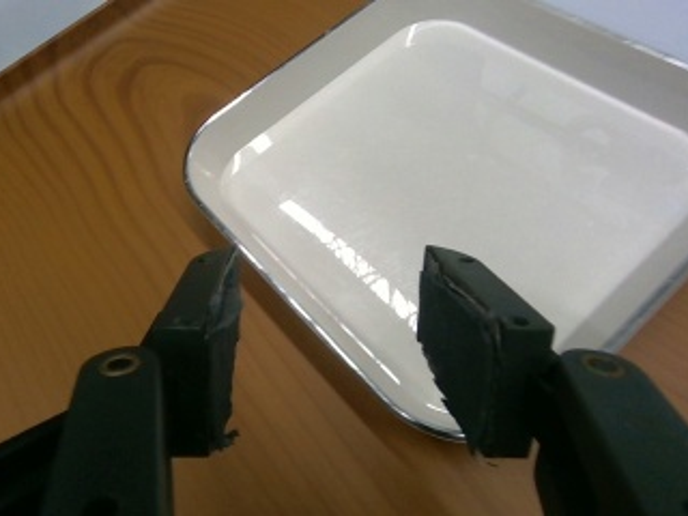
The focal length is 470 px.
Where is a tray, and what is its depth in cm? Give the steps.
Pixel: (471, 127)
Opposite edges: (314, 328), (619, 42)
Size in the image = √((619 − 314)² + (328 − 42)²) = 418 px
True size ≈ 15.0 cm
Distance = focal length × true size ÷ size in the image = 470 × 15.0 ÷ 418 = 16.9 cm
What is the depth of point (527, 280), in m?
0.149
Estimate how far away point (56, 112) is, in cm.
23.6
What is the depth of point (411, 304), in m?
0.153
